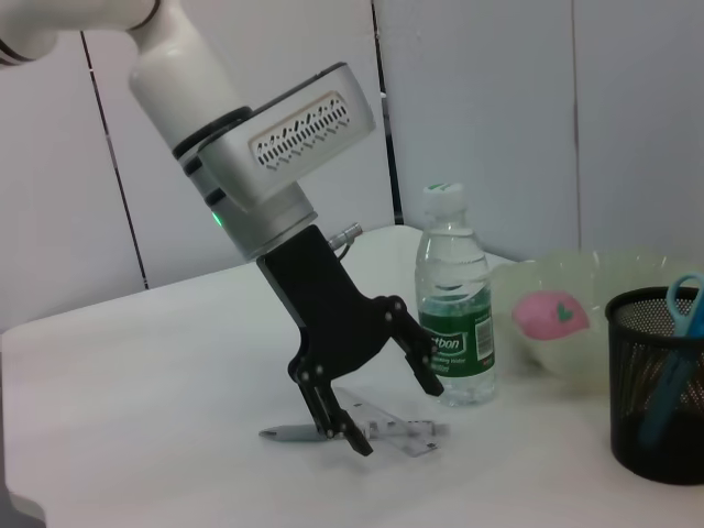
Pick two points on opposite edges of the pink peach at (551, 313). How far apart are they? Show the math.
Physical size ~ 5.9 cm
Edges: (519, 325), (580, 303)
Size in the image = sqrt((580 - 519)**2 + (325 - 303)**2) = 65 px
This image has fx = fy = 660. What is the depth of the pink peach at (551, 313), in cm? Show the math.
Depth = focal length * physical size / size in the image = 660 * 5.9 / 65 = 59.9 cm
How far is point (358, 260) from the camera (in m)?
0.954
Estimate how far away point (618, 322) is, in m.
0.457
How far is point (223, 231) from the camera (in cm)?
100.3
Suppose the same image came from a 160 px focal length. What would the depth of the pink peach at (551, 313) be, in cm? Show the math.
Depth = focal length * physical size / size in the image = 160 * 5.9 / 65 = 14.5 cm
